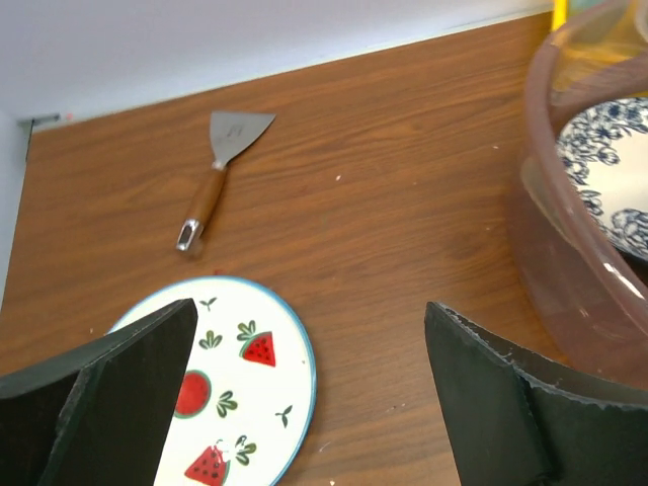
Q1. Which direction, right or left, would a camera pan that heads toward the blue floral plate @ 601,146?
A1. Right

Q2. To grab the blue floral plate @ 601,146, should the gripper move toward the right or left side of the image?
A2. Right

